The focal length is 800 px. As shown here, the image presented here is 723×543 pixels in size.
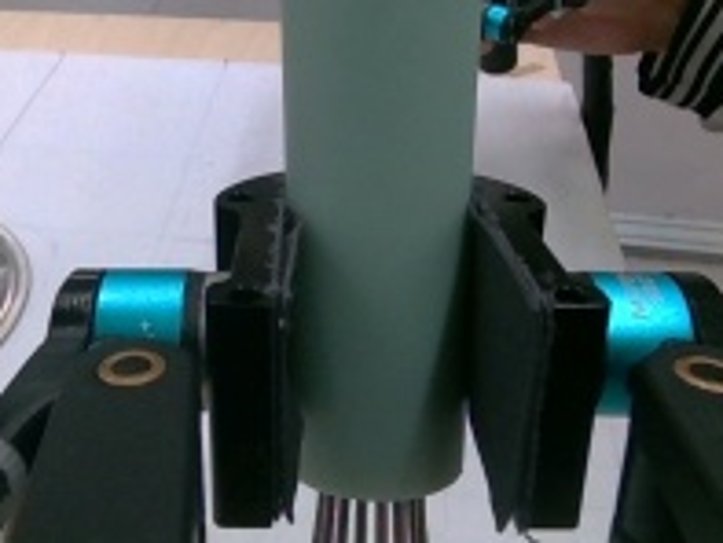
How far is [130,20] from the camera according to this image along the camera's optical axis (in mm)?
645

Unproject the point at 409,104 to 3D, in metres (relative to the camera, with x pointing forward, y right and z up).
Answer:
(0.081, 0.005, 0.017)

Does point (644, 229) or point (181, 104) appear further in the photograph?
point (644, 229)

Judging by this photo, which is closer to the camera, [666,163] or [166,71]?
[166,71]

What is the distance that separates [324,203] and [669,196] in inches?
62.90

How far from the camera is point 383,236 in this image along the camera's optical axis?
0.083m

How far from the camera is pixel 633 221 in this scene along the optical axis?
149.6 cm

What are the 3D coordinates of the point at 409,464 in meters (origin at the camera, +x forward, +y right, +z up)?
(0.091, 0.005, -0.021)

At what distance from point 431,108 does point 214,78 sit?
19.92 inches

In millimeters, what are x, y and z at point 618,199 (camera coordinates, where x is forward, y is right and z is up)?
(1540, 480, 138)

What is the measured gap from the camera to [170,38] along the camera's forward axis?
2.041 feet

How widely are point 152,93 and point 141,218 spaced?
0.449 ft

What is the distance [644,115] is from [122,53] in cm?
142.6

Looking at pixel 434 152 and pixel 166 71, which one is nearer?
pixel 434 152

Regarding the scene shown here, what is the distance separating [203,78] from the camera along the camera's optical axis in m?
0.559

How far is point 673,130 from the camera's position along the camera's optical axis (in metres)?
1.735

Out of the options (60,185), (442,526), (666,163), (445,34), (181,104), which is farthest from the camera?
(666,163)

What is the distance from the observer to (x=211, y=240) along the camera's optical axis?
1.427 feet

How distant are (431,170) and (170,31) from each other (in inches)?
23.82

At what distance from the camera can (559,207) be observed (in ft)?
1.556

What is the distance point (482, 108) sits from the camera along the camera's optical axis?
0.548 meters

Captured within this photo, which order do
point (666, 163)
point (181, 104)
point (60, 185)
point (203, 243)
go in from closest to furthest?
point (203, 243), point (60, 185), point (181, 104), point (666, 163)

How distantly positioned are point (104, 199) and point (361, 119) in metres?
0.403
